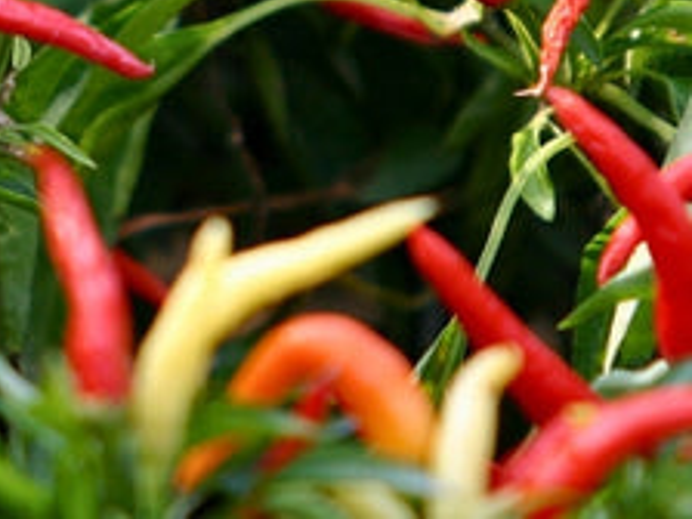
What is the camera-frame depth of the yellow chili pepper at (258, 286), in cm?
166.7
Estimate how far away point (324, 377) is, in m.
1.679
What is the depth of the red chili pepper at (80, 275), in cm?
168.9
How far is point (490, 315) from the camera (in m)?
1.721
